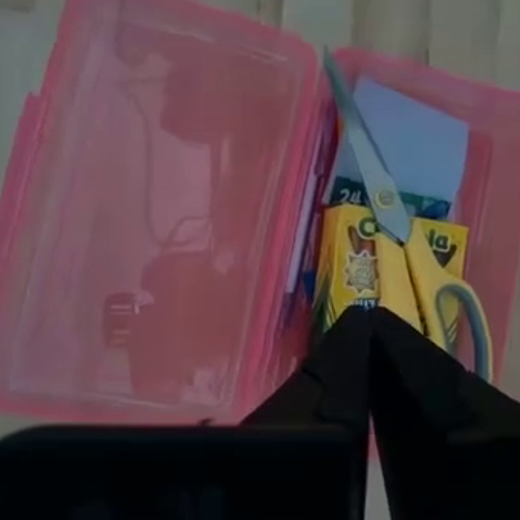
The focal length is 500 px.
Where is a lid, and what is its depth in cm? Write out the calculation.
Location: (144, 234)
Edge pixels: (5, 182), (291, 242)
Span in the image = √((291 − 5)² + (242 − 182)²) = 292 px
Real span ≈ 15.8 cm
Depth = focal length × real span ÷ span in the image = 500 × 15.8 ÷ 292 = 27.1 cm
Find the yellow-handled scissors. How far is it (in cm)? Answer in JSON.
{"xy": [419, 283], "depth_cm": 24.4}
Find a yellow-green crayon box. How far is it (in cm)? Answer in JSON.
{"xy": [347, 288], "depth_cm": 24.6}
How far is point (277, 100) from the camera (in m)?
0.290
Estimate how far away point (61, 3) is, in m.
0.276
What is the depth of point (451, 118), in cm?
30.3
